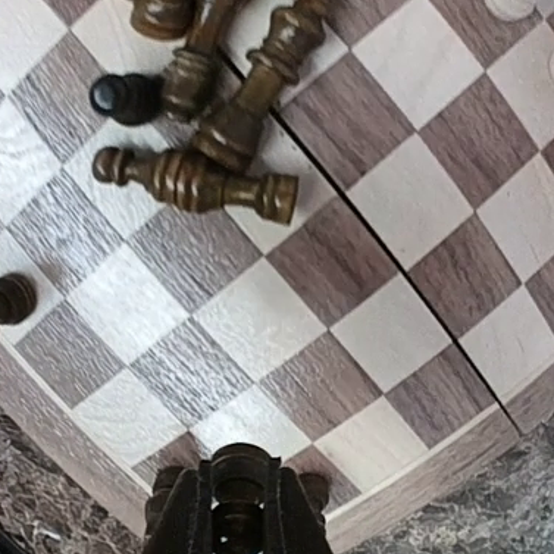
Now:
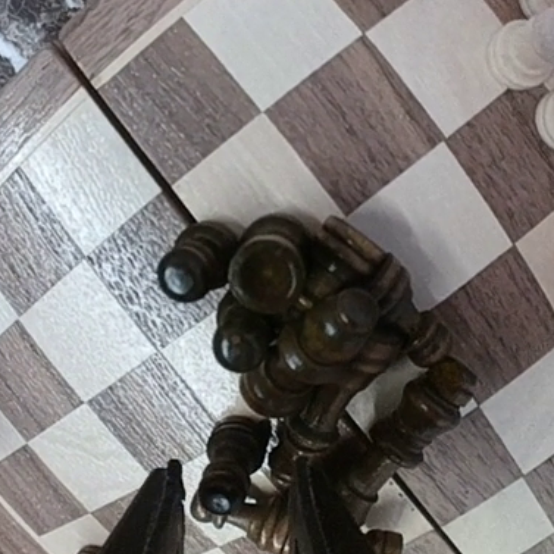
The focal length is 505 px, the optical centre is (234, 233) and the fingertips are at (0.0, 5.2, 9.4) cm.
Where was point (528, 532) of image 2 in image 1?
[442, 208]
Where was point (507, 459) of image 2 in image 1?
[394, 109]
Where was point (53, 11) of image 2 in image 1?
out of view
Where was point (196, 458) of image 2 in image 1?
[100, 130]
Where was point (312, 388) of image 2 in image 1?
[186, 3]
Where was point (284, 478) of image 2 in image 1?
[170, 103]
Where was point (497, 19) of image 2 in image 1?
out of view
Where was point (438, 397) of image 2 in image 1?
[296, 10]
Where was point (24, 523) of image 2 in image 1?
out of view
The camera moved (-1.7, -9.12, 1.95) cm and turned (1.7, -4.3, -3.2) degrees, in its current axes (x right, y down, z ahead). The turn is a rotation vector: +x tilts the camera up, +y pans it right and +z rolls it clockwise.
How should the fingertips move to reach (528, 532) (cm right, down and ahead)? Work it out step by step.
Same point in image 1: (442, 208)
Lens distortion: too large to triangulate
Estimated depth ≈ 11.8 cm
Right of the camera ≈ 9.0 cm
Down from the camera ≈ 9.2 cm
From the fingertips = (right, down, depth) - fingertips = (9.0, 9.2, 11.8) - (0.0, 5.2, 9.4) = (9.0, 4.0, 2.4) cm
Between the fingers? no
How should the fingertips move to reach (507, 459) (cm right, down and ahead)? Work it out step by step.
Same point in image 1: (394, 109)
Lens distortion: too large to triangulate
Estimated depth ≈ 11.6 cm
Right of the camera ≈ 7.6 cm
Down from the camera ≈ 6.2 cm
From the fingertips = (right, down, depth) - fingertips = (7.6, 6.2, 11.6) - (0.0, 5.2, 9.4) = (7.6, 1.0, 2.2) cm
Between the fingers? no
